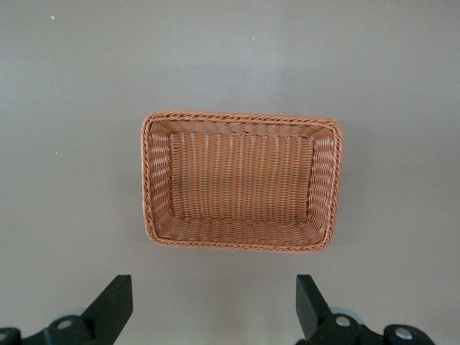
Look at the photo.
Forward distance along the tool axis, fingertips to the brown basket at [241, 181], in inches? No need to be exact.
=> 15 in forward.
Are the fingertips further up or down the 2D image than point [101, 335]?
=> The fingertips are further up in the 2D image.
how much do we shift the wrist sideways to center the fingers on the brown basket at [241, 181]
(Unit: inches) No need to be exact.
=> Something like 1 in right.
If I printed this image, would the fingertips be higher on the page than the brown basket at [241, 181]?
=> No.
